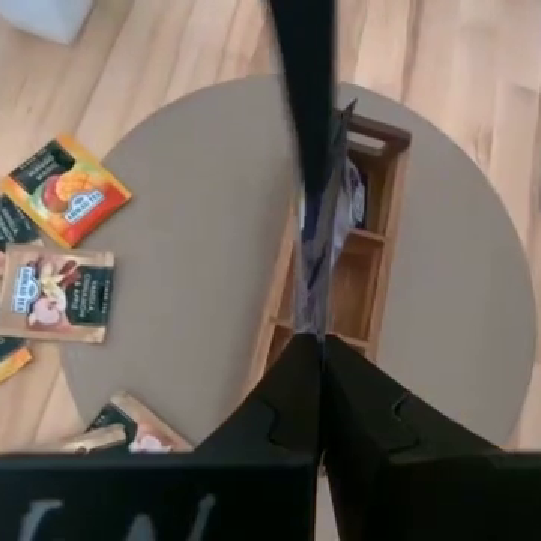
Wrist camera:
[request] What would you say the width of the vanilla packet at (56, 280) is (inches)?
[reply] Roughly 2.9 inches.
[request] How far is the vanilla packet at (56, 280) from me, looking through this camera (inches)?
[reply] Roughly 13.6 inches.
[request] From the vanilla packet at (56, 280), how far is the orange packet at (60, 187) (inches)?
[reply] Roughly 2.9 inches.
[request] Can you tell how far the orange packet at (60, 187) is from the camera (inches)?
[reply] Roughly 14.4 inches.
